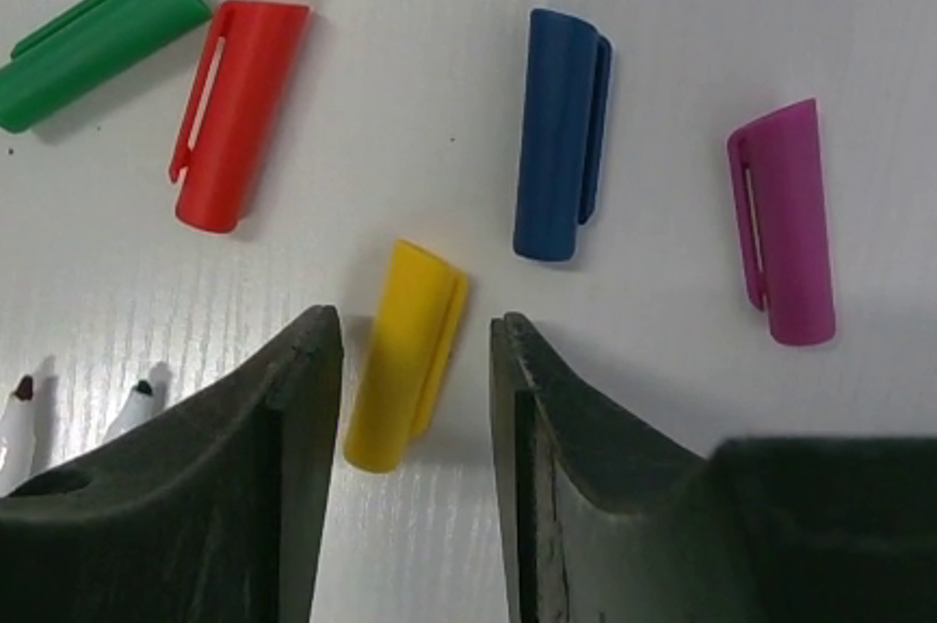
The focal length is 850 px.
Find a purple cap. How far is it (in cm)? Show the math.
Location: (773, 154)
Opposite edges: (771, 114), (791, 345)
Size in pixels = √((791 − 771)² + (345 − 114)²) = 232 px
Physical size ≈ 4.0 cm
Depth = focal length × physical size ÷ size in pixels = 850 × 4.0 ÷ 232 = 14.7 cm
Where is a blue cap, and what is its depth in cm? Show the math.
Location: (568, 52)
Opposite edges: (553, 259), (572, 18)
Size in pixels = √((572 − 553)² + (259 − 18)²) = 242 px
Physical size ≈ 4.0 cm
Depth = focal length × physical size ÷ size in pixels = 850 × 4.0 ÷ 242 = 14.0 cm
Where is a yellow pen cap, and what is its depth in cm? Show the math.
Location: (423, 295)
Opposite edges: (378, 473), (434, 255)
Size in pixels = √((434 − 378)² + (473 − 255)²) = 225 px
Physical size ≈ 4.1 cm
Depth = focal length × physical size ÷ size in pixels = 850 × 4.1 ÷ 225 = 15.5 cm
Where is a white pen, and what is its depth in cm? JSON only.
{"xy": [9, 453], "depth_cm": 15.8}
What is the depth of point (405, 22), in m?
0.148
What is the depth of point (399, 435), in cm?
15.4
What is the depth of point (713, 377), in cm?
15.6
